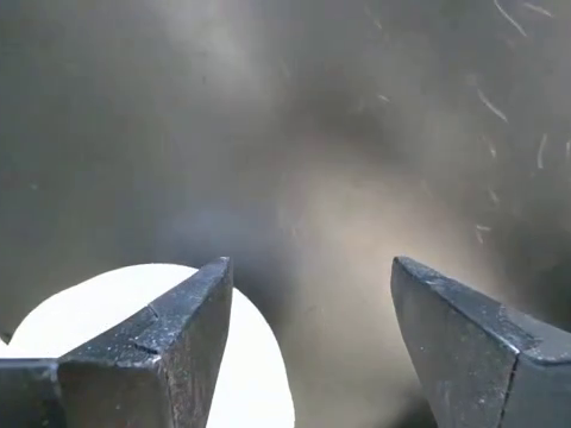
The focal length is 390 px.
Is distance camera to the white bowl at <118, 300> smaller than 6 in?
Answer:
no
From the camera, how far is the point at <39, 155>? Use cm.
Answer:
The point at <39, 155> sits about 24.6 cm away.
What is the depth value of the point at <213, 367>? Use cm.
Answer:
Somewhere near 8.7 cm.
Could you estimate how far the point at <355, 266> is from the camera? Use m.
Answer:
Maybe 0.246 m.
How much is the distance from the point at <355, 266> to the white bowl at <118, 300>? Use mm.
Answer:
About 140 mm, straight-line.
